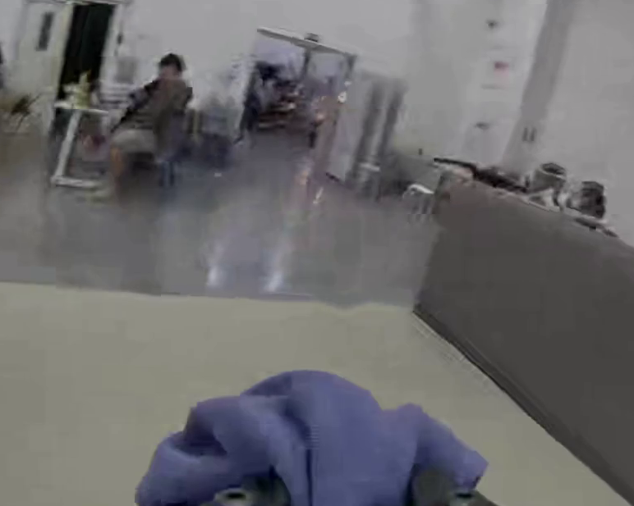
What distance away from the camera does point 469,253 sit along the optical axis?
53.69 inches

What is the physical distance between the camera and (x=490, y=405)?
42.38 inches

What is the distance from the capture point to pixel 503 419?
40.33 inches

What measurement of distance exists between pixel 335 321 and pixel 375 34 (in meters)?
6.792

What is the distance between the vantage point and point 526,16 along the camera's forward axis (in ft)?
22.294

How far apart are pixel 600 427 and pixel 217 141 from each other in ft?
18.682

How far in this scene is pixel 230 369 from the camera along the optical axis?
105.7cm

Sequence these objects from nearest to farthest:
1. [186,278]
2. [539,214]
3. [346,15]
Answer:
[539,214] → [186,278] → [346,15]

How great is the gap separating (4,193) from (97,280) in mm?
2070

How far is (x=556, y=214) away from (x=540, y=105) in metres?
7.061

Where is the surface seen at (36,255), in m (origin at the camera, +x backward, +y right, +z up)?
(-2.548, -1.719, -0.003)

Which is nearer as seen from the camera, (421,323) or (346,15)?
(421,323)

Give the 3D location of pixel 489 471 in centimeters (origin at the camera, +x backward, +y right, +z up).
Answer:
(-83.6, 34.7, -44.5)

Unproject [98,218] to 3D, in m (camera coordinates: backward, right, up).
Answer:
(-3.434, -1.724, 0.279)

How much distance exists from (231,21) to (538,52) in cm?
485.5

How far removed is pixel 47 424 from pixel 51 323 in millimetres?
403

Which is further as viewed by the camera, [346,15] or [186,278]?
[346,15]

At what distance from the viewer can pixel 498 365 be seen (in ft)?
3.966

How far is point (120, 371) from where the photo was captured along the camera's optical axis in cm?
95.1

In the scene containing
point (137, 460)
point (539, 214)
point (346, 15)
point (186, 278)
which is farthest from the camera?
point (346, 15)

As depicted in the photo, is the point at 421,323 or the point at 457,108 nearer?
the point at 421,323

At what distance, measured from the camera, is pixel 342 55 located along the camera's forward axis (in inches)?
276.84

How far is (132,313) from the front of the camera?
3.988ft
